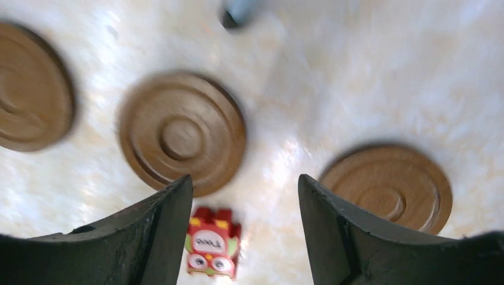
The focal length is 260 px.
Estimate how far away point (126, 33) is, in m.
0.196
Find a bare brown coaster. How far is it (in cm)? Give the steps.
Pixel: (35, 88)
Opposite edges: (37, 38), (37, 149)
Size in pixels = 149 − 38 = 111 px
True size ≈ 9.7 cm
Depth = focal length × true size / size in pixels = 260 × 9.7 / 111 = 22.7 cm
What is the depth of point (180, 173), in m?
0.225
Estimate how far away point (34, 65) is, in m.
0.204
